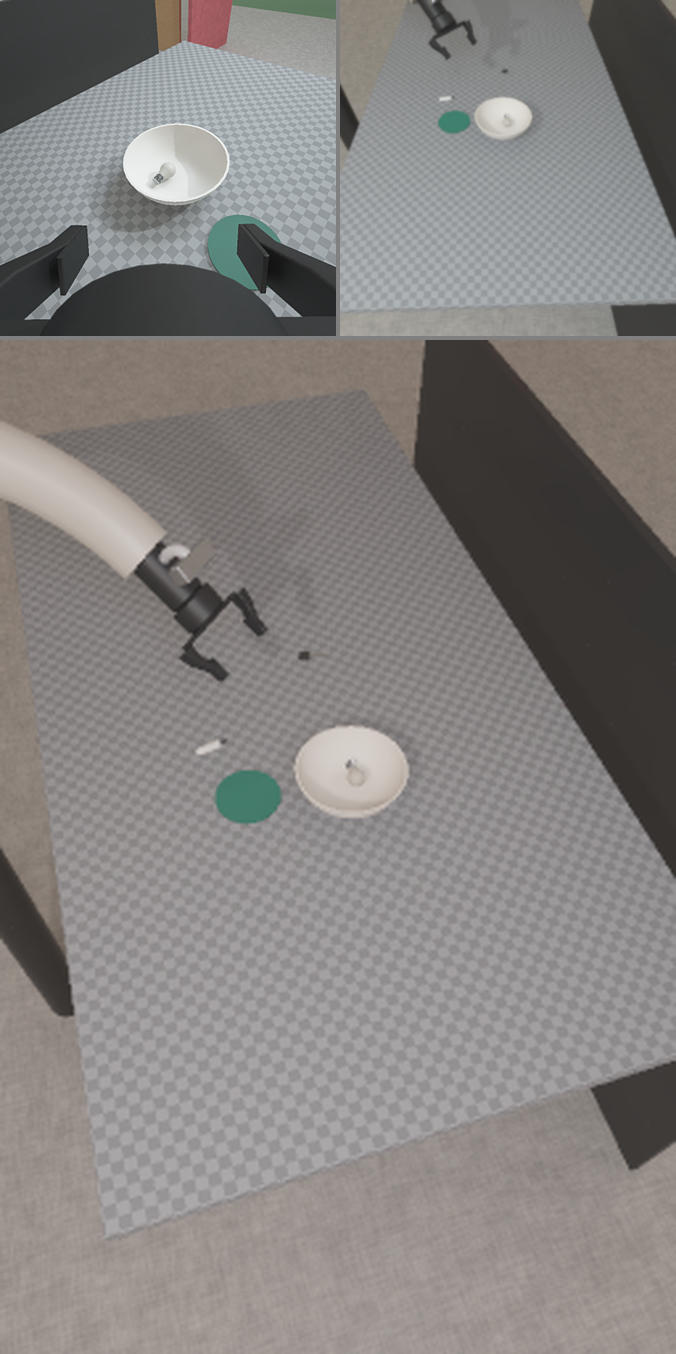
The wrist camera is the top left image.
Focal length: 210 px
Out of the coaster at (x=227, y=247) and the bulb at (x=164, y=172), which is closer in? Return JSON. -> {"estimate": "coaster"}
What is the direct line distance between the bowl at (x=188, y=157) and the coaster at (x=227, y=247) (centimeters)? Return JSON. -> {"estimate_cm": 16.1}
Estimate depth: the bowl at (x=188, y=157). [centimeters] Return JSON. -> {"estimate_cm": 37.4}
